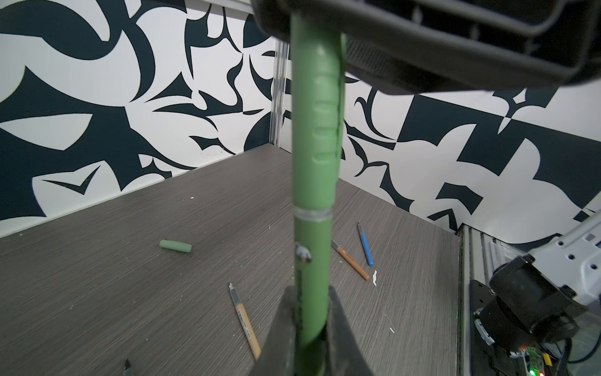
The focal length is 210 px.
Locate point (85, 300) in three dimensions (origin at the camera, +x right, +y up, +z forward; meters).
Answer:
(-0.328, -0.166, 0.309)

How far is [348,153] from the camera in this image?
754 millimetres

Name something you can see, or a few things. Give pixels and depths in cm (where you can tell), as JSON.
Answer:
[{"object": "dark green pen", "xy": [310, 276], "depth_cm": 6.2}, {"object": "green pen cap", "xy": [315, 113]}]

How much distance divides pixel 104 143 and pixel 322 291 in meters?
0.61

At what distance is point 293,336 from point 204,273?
14.75 inches

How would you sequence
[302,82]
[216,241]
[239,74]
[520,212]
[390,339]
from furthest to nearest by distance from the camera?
1. [239,74]
2. [520,212]
3. [216,241]
4. [390,339]
5. [302,82]

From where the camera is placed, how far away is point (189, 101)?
0.58 meters

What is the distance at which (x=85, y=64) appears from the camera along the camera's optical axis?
0.40 m

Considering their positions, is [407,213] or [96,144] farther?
[407,213]

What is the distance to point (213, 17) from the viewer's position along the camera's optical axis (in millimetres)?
547

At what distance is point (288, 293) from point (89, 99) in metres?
0.58

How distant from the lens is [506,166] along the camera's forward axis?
1.720ft

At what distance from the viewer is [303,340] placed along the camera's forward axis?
0.07 meters

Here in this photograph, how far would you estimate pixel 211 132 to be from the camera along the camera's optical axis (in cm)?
66.7

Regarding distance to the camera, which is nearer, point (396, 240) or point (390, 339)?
point (390, 339)

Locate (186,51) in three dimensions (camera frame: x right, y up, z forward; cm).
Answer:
(-30.7, 30.2, 52.7)

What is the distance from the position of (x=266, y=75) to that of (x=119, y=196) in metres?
0.56

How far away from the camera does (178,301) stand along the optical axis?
32.7cm
